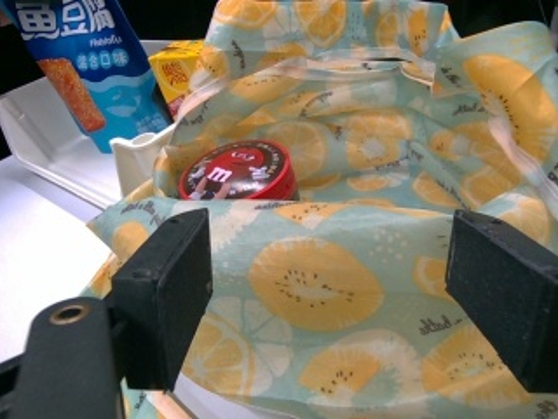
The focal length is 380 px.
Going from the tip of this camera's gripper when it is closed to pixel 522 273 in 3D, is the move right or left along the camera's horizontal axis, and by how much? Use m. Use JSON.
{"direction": "right", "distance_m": 0.032}

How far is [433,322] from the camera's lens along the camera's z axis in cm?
12.8

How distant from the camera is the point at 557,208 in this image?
121mm

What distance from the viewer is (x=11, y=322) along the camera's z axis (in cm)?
26.8

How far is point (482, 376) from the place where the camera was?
0.360ft

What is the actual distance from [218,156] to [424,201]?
0.151 meters

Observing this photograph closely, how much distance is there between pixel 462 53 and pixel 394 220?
0.262ft

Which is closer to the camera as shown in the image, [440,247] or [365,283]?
[440,247]

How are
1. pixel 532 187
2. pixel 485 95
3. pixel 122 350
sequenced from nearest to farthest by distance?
1. pixel 122 350
2. pixel 532 187
3. pixel 485 95

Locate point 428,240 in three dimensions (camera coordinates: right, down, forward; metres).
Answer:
(0.042, 0.009, 0.105)

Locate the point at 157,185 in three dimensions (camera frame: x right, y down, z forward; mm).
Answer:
(-69, -13, 221)

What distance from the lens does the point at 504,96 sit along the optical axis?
0.138m

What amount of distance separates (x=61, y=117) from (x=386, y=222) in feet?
1.564

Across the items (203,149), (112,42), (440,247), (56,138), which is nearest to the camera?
(440,247)

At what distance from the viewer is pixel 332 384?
13.9 centimetres

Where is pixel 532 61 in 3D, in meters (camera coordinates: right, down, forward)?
(0.093, -0.054, 0.134)

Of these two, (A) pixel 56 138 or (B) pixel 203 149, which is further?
(A) pixel 56 138

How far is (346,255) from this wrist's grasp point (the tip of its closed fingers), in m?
0.020

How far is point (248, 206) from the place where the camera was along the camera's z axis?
15.7cm

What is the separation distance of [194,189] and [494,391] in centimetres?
16.2

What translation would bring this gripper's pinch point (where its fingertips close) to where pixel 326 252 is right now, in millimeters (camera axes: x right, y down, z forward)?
(3, 8, 17)

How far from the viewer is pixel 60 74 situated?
1.306 ft

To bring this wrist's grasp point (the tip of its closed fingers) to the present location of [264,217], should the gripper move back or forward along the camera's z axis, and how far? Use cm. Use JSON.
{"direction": "forward", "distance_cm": 3.5}

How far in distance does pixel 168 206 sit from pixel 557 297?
15.3 cm

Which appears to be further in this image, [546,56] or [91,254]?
[91,254]

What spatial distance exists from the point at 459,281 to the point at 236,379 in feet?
0.346

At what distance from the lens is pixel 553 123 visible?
0.130m
